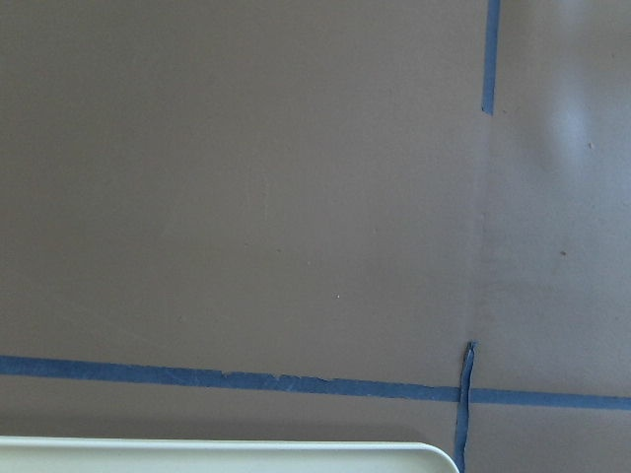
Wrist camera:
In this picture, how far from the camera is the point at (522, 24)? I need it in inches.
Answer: Roughly 14.2 inches.
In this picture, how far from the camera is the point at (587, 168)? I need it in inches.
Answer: Roughly 14.4 inches.
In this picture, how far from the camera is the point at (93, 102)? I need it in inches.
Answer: Roughly 10.5 inches.
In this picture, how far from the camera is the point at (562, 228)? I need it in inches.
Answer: Roughly 14.0 inches.
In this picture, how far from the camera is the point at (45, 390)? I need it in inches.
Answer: Roughly 9.7 inches.
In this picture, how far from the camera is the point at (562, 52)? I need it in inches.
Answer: Roughly 14.5 inches.
